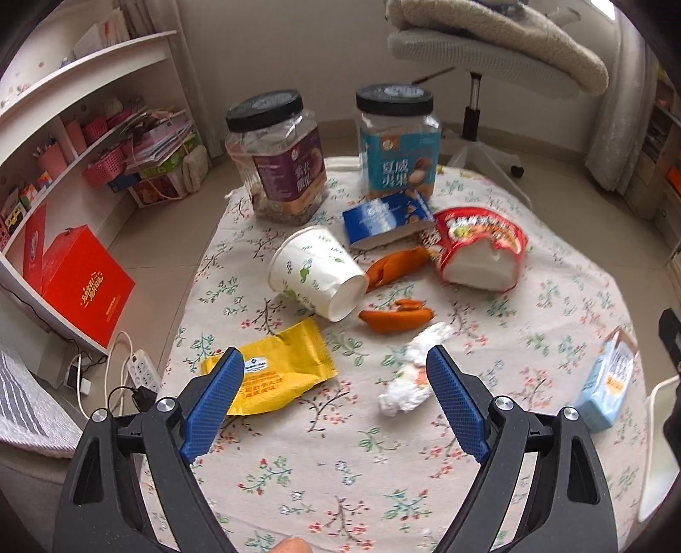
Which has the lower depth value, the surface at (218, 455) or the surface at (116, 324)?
The surface at (218, 455)

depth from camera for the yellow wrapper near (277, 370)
Approximately 22.4cm

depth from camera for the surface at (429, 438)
Approximately 18.1cm

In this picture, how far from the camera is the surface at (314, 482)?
Approximately 16.9cm

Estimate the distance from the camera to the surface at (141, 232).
Approximately 88.1cm

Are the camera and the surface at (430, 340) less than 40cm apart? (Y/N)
Y

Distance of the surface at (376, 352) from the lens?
Approximately 23.4cm

